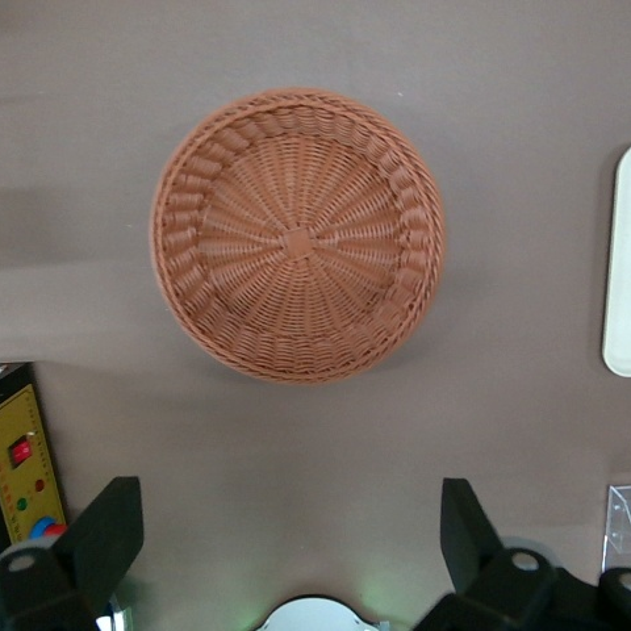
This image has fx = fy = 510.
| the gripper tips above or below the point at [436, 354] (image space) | below |
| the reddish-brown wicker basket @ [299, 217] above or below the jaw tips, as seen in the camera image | above |
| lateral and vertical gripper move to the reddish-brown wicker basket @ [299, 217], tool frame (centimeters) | 2.2 to the left; 9.9 up |
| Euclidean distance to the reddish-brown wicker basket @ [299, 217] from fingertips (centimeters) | 40.9 |
